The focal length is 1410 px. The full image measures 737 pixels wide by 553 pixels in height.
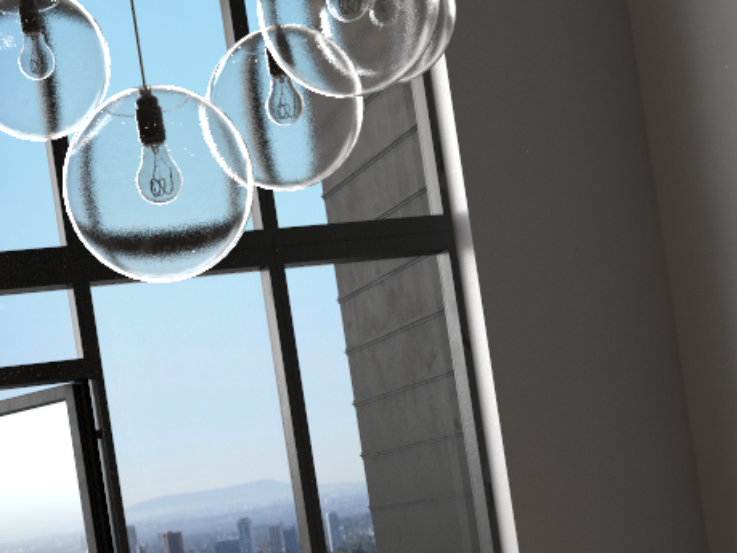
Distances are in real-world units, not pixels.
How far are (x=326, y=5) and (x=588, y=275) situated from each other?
15.7ft

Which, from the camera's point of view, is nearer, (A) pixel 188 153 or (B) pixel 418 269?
(A) pixel 188 153

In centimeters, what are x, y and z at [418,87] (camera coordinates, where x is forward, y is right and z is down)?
(662, 21, -83)

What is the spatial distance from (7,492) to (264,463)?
1140 millimetres

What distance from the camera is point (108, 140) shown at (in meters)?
1.69

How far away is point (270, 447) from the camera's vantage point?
605 cm

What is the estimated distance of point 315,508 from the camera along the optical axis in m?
5.96

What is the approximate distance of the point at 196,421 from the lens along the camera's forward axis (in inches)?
234

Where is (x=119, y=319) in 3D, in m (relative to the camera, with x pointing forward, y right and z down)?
(5.92, -1.05, 0.17)

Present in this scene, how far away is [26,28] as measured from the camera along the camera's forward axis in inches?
88.4

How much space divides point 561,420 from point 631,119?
4.71 feet

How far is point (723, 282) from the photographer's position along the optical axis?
20.6ft

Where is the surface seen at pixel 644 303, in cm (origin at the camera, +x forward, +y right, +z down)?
(658, 125, 13)

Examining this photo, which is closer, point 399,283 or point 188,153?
point 188,153

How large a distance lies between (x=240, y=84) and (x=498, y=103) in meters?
4.48

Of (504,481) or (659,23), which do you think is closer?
(504,481)

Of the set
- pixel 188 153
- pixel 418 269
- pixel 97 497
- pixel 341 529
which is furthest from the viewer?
pixel 418 269

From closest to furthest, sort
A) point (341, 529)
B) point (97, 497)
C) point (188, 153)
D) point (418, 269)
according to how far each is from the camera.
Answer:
point (188, 153) → point (97, 497) → point (341, 529) → point (418, 269)

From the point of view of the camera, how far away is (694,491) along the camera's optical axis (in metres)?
6.49

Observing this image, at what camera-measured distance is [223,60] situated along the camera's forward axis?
2.15 m

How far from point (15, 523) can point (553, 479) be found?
2.38 metres

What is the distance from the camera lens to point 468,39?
650cm

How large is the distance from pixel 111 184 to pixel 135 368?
4302 mm
